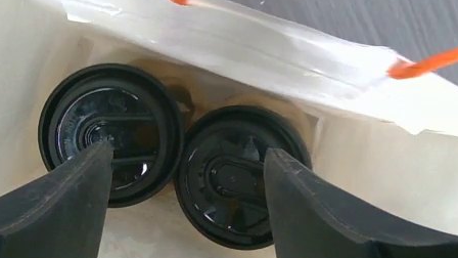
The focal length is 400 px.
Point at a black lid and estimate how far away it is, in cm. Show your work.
Pixel: (113, 103)
Endpoints: (52, 93), (174, 168)
Size in pixels = sqrt((174 - 52)^2 + (168 - 93)^2) = 143 px
Real size: about 8.3 cm
Depth = focal length * real size / size in pixels = 400 * 8.3 / 143 = 23.2 cm
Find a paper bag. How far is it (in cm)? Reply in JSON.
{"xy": [2, 23], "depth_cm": 13.7}
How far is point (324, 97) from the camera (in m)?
0.151
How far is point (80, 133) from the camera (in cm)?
22.8
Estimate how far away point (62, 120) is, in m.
0.227
